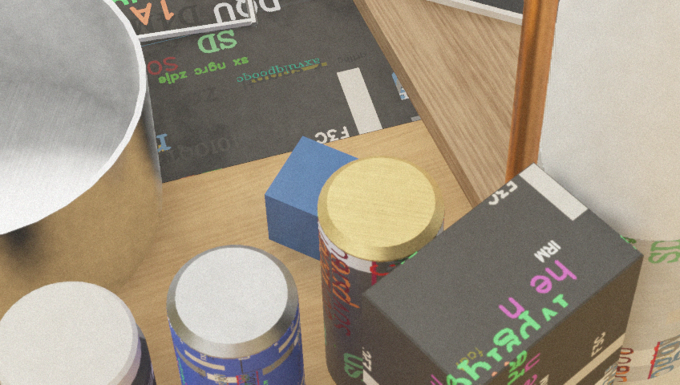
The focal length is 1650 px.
Question: Going by depth from the camera, is the spot at (635, 137) the nearer one relative to the hex key at (205, 28)? Return JSON.
Answer: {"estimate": true}

Question: Could you estimate how far the spot at (492, 361) is from the camera, in metres? Return JSON.
Answer: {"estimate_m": 0.595}

Question: So how far away from us is the spot at (99, 214) in this picture, in metres? Return JSON.
Answer: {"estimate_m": 0.757}

